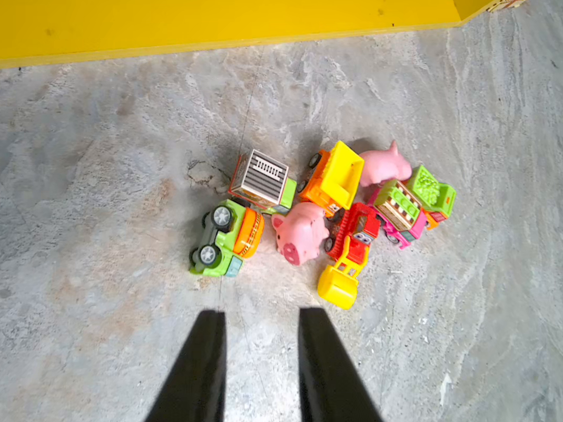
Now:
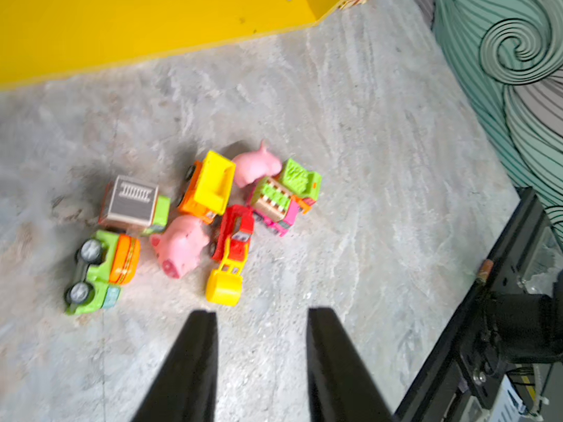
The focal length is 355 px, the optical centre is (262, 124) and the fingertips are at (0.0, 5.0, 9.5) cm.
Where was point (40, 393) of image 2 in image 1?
[161, 341]
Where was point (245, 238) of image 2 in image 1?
[367, 240]
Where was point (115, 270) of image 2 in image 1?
[239, 241]
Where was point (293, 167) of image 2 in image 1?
[424, 176]
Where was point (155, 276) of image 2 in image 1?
[271, 257]
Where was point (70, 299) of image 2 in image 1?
[198, 259]
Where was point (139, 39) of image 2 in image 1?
[279, 20]
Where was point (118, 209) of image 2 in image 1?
[251, 182]
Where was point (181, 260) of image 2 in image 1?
[304, 247]
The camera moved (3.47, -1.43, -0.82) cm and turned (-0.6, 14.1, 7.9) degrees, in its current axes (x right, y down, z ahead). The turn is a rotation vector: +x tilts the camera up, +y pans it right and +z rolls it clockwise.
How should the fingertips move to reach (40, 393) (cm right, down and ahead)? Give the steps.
In image 1: (161, 341)
Lens distortion: small
With the camera's turn undone = (161, 341) rotated by (0.6, -14.1, -7.9) degrees = (94, 376)
Disparity in x = 94 - 40 = 54 px
Pixels from centre = 94 - 262 = -168 px
Depth = (focal length * move right - pixels from centre * move ahead) / disparity = (355 * 3.47 - (-168) * (-0.82)) / 54 = (1231.85 - 137.76) / 54 = 1094.09 / 54 = 20.3 cm
Right of the camera ≈ -12.7 cm
Down from the camera ≈ 14.4 cm
Offset = (right, down, depth) - fingertips = (-12.7, 14.4, 20.3) - (0.0, 5.0, 9.5) = (-12.7, 9.4, 10.8) cm
Would closing now pinch that exact spot? no
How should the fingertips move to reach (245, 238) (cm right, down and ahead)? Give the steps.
In image 1: (367, 240)
Lens distortion: small
With the camera's turn undone = (367, 240) rotated by (0.6, -14.1, -7.9) degrees = (291, 222)
Disparity in x = 291 - 245 = 46 px
Pixels from centre = 291 - 262 = 29 px
Depth = (focal length * move right - pixels from centre * move ahead) / disparity = (355 * 3.47 - 29 * (-0.82)) / 46 = (1231.85 - (-23.78)) / 46 = 1255.63 / 46 = 27.3 cm
Right of the camera ≈ -1.3 cm
Down from the camera ≈ 8.1 cm
Offset = (right, down, depth) - fingertips = (-1.3, 8.1, 27.3) - (0.0, 5.0, 9.5) = (-1.3, 3.1, 17.8) cm
Would closing now pinch that exact spot? no
